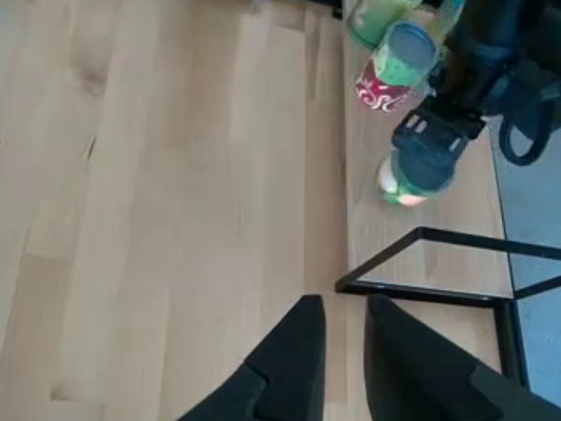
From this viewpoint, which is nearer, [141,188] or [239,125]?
[141,188]

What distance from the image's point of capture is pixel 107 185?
0.543 meters

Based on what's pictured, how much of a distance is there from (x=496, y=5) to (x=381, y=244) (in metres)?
0.269

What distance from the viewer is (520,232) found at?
1810mm

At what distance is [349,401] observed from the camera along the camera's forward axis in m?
0.528

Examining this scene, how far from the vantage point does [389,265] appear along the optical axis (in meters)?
0.552

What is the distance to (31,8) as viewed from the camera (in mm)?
599

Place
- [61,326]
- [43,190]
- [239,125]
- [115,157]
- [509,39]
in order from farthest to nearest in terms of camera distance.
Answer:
1. [239,125]
2. [115,157]
3. [43,190]
4. [61,326]
5. [509,39]

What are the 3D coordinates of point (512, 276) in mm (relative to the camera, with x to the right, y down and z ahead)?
(275, 79, 607)

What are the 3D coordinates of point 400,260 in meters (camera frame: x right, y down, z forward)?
(0.130, 0.055, 0.559)

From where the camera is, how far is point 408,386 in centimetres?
7.3

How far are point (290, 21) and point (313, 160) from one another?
8.32 inches

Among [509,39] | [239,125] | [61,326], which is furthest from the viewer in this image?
[239,125]

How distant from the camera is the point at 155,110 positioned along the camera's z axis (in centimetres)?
59.4

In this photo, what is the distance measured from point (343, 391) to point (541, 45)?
1.202 ft

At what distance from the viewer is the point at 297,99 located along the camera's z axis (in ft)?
2.166

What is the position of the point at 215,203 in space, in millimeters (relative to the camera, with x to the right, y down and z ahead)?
(-71, -8, 572)

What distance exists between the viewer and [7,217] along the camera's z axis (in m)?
0.500

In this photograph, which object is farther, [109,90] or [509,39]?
[109,90]

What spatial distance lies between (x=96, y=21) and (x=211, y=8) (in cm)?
14.6

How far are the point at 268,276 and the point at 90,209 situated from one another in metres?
0.197

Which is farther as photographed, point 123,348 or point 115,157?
point 115,157

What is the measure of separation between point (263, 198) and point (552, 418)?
21.19 inches
